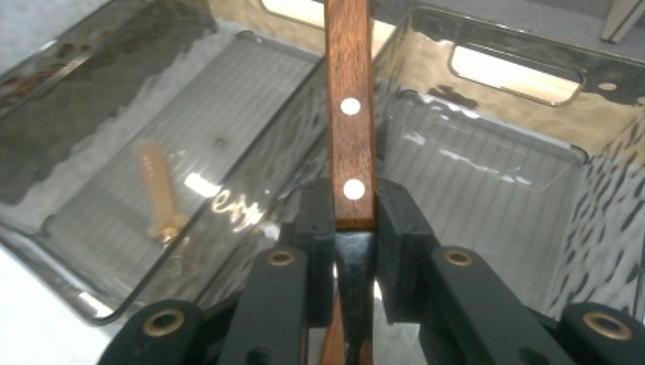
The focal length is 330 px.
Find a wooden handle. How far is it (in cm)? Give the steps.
Position in the image: (352, 161)
Opposite edges: (330, 115), (372, 113)
Size in pixels = √((372 − 330)² + (115 − 113)²) = 42 px
Actual size ≈ 1.2 cm
Depth = focal length × actual size ÷ size in pixels = 330 × 1.2 ÷ 42 = 9.4 cm
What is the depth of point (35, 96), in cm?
21.6
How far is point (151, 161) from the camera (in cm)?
26.4
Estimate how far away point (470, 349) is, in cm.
5.0
